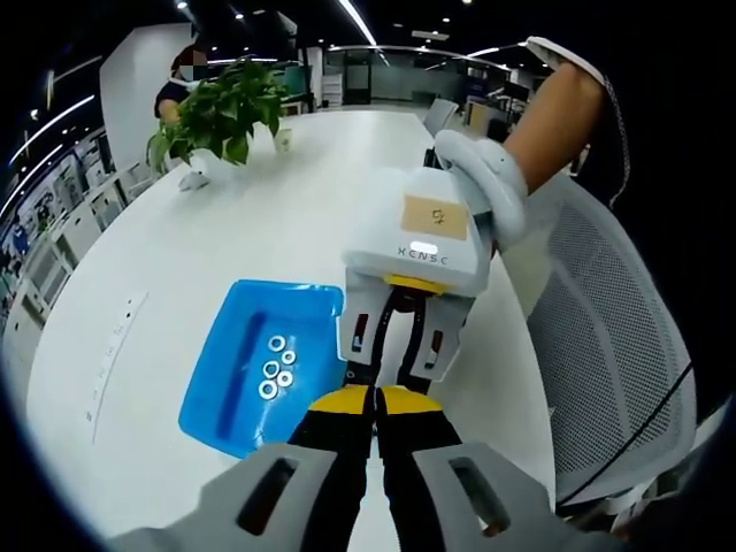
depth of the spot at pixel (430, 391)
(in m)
I'd say 0.207 m.

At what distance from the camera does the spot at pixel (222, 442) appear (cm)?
That's 14.0 cm.

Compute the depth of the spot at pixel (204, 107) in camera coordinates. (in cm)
34.1 cm from the camera.

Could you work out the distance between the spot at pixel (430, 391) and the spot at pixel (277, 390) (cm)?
I get 14.5 cm.

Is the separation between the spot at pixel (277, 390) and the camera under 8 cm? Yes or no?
no

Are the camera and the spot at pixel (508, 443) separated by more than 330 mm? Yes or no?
no

